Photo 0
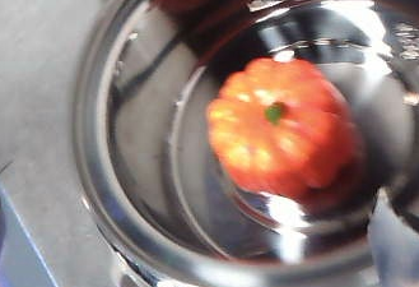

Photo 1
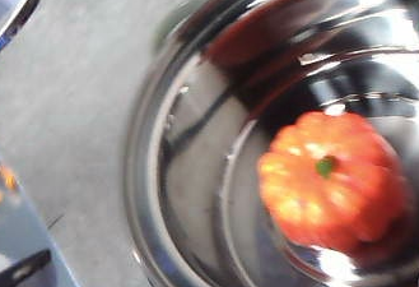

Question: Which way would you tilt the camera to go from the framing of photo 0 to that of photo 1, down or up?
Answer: up

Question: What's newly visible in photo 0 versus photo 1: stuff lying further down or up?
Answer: down

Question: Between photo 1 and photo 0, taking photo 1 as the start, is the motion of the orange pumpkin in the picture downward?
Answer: no

